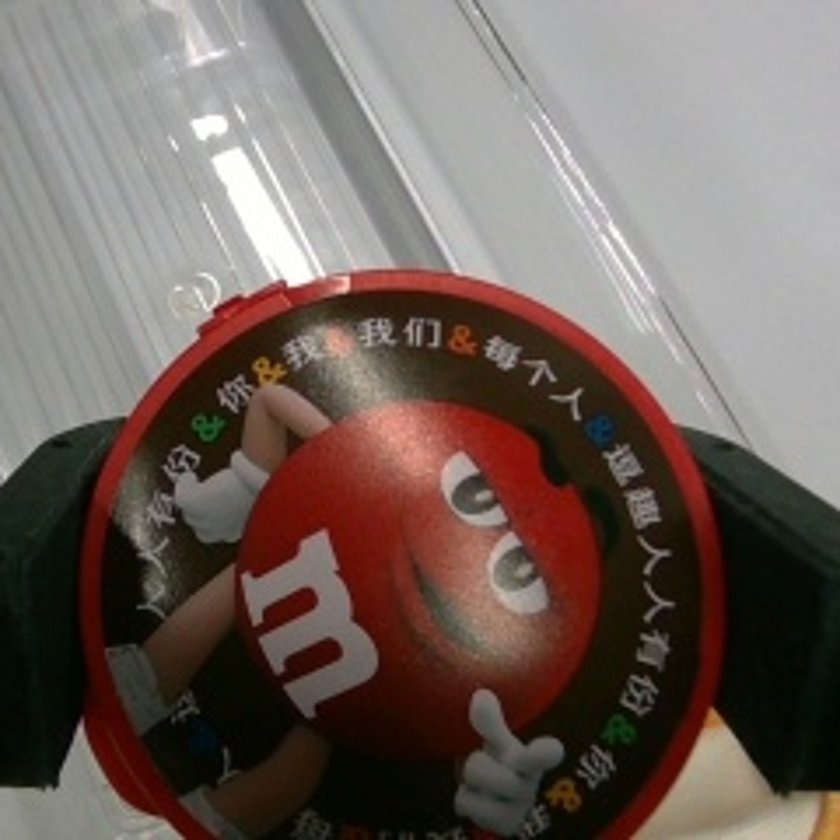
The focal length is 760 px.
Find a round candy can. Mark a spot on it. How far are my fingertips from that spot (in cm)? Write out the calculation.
Where the fingertips would meet: pixel (373, 463), depth ≈ 11.2 cm
Round candy can: pixel (397, 561), depth ≈ 7.1 cm
Ahead = object depth − fingertip depth = 7.1 − 11.2 = -4.1 cm
Right of the fingertips ≈ -0.1 cm
Down from the fingertips ≈ 0.7 cm
Total distance = √(ahead² + right² + down²) = √((-4.1)² + (-0.1)² + 0.7²) = 4.2 cm
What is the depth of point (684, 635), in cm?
7.1
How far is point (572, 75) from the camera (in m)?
0.246
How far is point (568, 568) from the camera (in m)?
0.071
